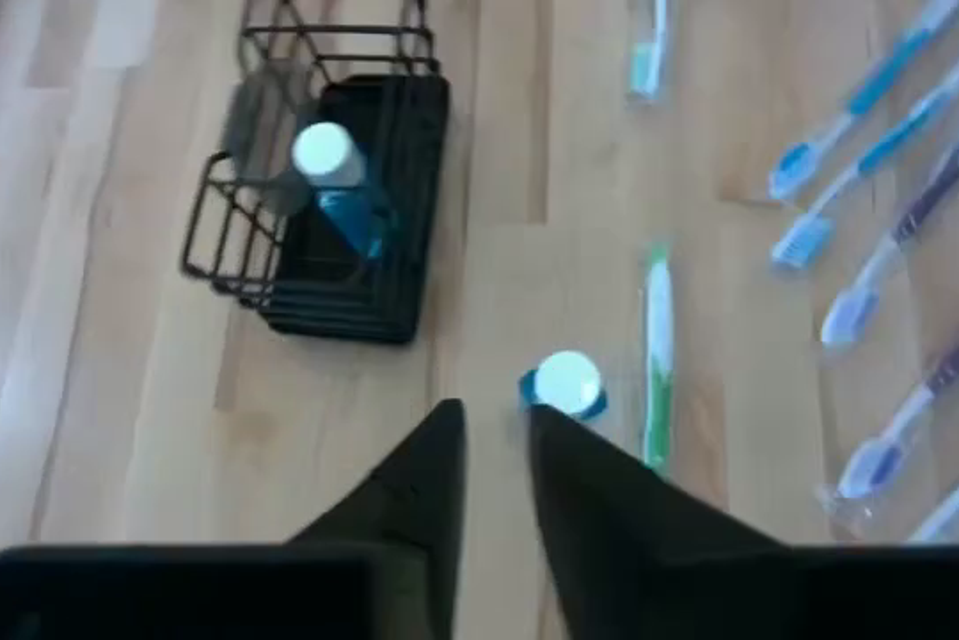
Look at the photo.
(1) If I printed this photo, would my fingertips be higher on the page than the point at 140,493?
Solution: Yes.
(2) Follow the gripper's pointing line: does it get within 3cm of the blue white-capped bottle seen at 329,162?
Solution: No
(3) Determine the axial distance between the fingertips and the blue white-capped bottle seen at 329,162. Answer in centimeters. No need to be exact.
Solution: 16cm from the fingertips.
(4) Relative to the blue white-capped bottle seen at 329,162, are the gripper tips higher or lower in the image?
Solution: The gripper tips are lower in the image.
